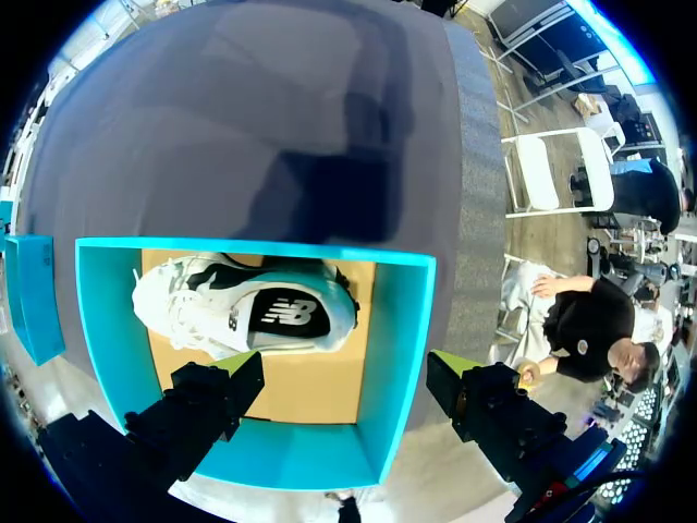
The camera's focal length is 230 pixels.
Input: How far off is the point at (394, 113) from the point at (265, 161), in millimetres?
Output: 207
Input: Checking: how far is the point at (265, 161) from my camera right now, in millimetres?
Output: 271
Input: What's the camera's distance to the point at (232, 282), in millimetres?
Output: 199
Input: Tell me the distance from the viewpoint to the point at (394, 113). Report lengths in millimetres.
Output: 293
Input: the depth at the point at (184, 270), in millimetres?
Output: 214
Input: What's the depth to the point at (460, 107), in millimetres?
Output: 311
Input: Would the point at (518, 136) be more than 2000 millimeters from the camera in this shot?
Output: No
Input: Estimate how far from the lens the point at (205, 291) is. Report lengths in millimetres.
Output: 190
